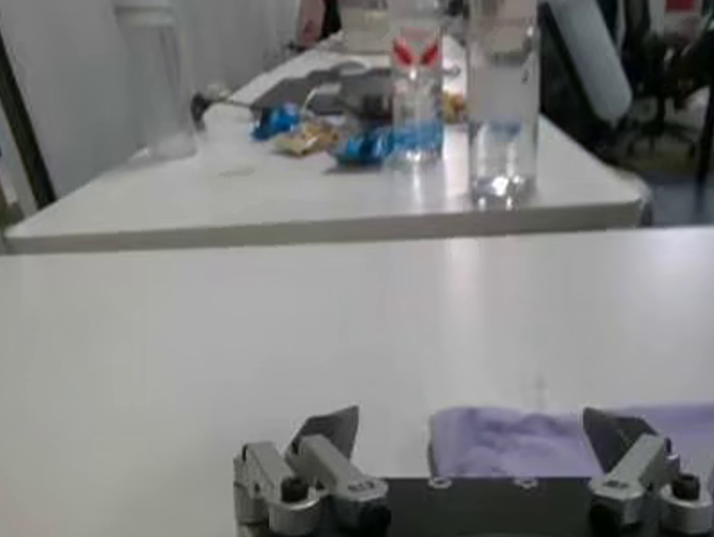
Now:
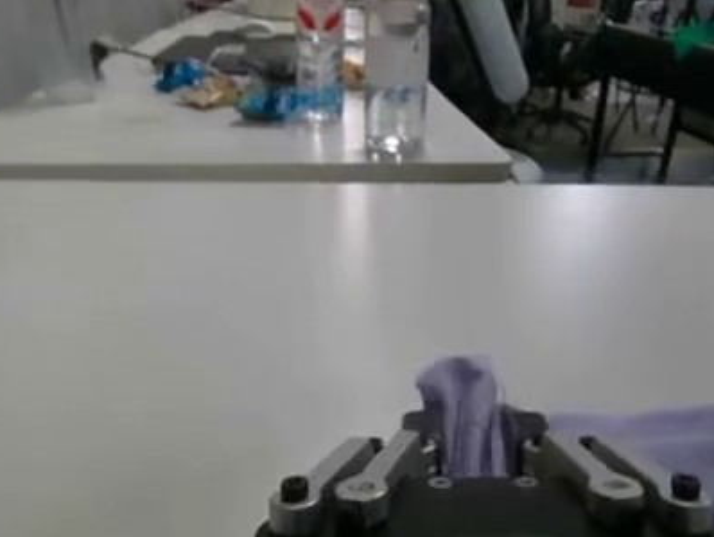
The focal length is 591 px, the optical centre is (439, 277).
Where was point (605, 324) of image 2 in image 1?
out of view
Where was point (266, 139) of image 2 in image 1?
[362, 186]
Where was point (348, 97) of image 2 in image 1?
[449, 134]
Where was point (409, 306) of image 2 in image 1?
[541, 405]
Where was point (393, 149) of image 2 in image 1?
[502, 192]
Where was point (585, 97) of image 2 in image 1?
[690, 106]
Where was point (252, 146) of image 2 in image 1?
[348, 195]
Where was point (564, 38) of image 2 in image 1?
[665, 46]
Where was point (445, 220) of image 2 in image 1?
[571, 279]
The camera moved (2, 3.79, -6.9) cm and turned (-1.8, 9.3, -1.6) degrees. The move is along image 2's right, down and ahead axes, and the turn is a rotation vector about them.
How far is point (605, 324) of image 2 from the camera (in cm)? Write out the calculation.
In image 1: out of view, so can't triangulate
Depth ≈ 37.2 cm
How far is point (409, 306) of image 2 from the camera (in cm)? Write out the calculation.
In image 1: (541, 405)
Lens distortion: small
With the camera's turn undone = (541, 405) rotated by (1.8, -9.3, 1.6) degrees = (440, 385)
Disparity in y = 385 − 306 = 79 px
Pixels from centre = 385 − 277 = 108 px
Depth = (focal length × move down − pixels from centre × move ahead) ÷ disparity = (591 × 3.79 − 108 × (-6.9)) ÷ 79 = (2239.89 − (-745.2)) ÷ 79 = 2985.09 ÷ 79 = 37.8 cm
